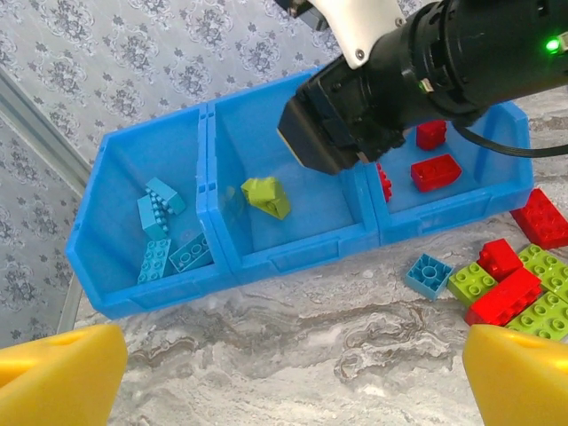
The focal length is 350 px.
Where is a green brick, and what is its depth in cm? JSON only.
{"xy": [470, 283], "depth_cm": 32.2}
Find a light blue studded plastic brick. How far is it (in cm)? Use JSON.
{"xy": [161, 193], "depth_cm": 48.9}
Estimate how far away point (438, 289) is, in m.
0.322
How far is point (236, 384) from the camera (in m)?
0.332
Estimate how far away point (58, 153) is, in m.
0.576
